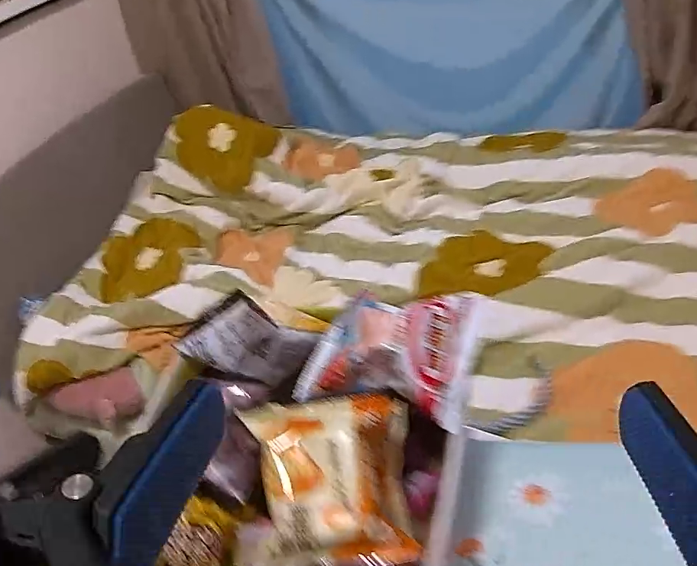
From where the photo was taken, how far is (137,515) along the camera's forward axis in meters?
0.075

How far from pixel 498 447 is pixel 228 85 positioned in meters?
1.434

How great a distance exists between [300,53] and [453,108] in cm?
57.4

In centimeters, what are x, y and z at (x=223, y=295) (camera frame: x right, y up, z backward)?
(-25.2, -2.8, -92.1)

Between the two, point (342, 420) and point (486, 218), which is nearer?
point (342, 420)

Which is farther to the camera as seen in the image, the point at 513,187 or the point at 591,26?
the point at 591,26

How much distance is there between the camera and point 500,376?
0.686 meters

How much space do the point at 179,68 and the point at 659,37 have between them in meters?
1.532

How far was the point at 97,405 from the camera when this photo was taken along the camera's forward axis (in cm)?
81.3

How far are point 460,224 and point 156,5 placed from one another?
1270 mm

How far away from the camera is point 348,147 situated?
132.7 centimetres

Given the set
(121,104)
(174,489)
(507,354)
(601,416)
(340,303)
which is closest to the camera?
(174,489)

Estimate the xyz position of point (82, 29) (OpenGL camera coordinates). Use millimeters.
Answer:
(-933, 813, -1223)

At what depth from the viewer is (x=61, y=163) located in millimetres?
1142

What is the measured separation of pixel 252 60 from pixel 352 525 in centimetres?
145.6

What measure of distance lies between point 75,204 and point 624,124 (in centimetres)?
173.4

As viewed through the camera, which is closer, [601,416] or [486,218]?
[601,416]

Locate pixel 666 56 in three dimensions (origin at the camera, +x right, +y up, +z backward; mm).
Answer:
(835, 608, -932)

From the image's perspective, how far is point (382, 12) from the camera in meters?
1.336

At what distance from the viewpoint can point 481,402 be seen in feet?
2.157

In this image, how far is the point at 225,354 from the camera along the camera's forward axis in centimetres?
37.7

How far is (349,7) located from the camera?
1.353 metres

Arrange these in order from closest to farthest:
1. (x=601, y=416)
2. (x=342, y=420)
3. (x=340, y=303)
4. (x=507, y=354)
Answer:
(x=342, y=420) → (x=601, y=416) → (x=507, y=354) → (x=340, y=303)
